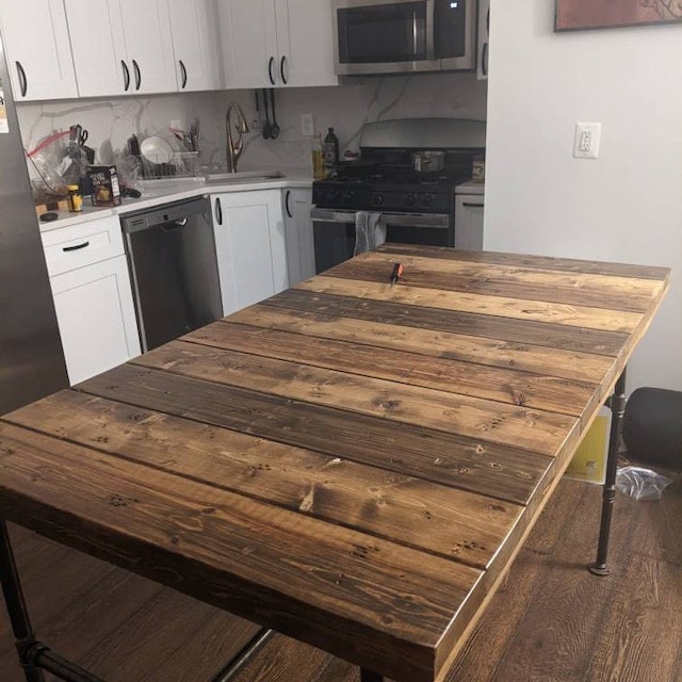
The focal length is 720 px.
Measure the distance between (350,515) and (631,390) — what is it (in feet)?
7.50

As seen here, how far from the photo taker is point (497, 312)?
171 cm

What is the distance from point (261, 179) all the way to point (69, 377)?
1.64 meters

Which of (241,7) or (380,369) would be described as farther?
(241,7)

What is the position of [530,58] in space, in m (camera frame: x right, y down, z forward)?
(0.70, -1.04, 2.67)

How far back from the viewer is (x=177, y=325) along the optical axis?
3824 millimetres

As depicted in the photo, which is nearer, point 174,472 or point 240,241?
point 174,472

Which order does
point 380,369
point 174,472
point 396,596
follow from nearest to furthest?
point 396,596 < point 174,472 < point 380,369

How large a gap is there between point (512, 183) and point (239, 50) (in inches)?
79.9

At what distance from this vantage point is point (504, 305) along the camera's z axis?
5.78ft

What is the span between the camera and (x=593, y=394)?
4.15 feet

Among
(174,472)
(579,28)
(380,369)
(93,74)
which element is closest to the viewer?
(174,472)

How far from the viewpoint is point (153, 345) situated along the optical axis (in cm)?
369

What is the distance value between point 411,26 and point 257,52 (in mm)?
969

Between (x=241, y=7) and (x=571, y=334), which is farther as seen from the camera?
(x=241, y=7)

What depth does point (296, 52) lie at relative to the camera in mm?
3926

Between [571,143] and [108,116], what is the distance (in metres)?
2.56

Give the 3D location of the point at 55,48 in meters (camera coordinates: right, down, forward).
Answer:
(-1.27, -1.30, 3.22)

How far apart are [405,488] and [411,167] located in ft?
10.8

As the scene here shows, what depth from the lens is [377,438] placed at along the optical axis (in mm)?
1142

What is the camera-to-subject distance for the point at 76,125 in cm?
377

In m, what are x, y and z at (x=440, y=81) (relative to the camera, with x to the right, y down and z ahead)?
(0.55, -1.44, 4.01)

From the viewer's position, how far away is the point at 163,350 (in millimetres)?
1561
